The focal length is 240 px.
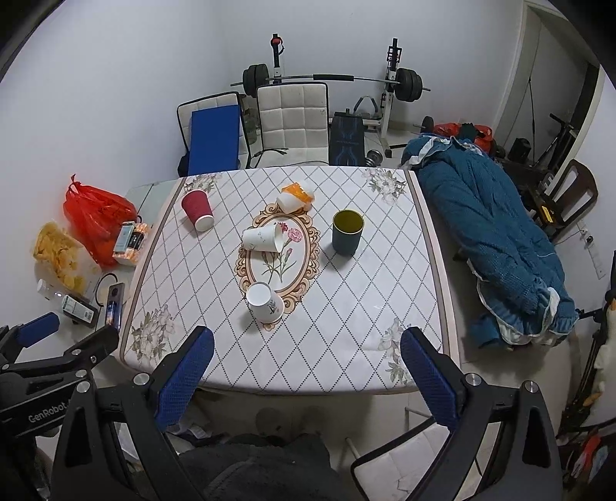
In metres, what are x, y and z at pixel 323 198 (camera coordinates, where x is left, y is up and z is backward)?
(-0.055, 0.196, -0.716)

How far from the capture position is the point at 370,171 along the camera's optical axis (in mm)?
776

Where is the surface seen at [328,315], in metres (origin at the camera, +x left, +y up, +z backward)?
(-0.052, -0.123, -0.533)

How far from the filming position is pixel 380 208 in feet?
2.26

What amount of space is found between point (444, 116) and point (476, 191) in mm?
1448

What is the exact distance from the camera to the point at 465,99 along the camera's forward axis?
1.70 metres

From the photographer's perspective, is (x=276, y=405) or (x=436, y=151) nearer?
(x=276, y=405)

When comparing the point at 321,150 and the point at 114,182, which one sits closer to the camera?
the point at 114,182

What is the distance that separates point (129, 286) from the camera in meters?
0.59

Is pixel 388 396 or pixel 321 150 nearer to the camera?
pixel 388 396

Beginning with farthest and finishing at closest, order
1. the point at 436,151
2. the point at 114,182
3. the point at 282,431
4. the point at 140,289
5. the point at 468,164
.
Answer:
the point at 436,151
the point at 468,164
the point at 282,431
the point at 114,182
the point at 140,289

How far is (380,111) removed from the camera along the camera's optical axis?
1.97 m

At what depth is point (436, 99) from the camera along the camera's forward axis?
1811 millimetres

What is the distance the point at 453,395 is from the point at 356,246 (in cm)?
53.0

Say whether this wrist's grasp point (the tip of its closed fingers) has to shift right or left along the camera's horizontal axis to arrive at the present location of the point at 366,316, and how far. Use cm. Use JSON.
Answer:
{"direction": "right", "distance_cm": 13.9}

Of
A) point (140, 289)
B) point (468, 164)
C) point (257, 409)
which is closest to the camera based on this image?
point (140, 289)

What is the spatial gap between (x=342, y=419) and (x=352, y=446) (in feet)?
0.61

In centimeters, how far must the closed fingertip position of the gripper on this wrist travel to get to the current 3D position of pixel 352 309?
42.8

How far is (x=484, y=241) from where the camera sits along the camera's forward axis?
995mm

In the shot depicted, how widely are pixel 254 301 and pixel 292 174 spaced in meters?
0.50

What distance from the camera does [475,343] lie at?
100.7 centimetres

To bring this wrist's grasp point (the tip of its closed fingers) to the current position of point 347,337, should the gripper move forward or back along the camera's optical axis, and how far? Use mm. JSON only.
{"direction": "forward", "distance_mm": 377}

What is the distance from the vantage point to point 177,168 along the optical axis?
1240mm

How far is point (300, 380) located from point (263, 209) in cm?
49.2

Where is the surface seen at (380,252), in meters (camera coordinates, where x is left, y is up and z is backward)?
(-0.198, 0.026, -0.610)

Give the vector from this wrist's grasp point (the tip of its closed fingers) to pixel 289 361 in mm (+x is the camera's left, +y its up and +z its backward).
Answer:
(36, -178, -355)

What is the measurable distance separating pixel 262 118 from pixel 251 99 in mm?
1025
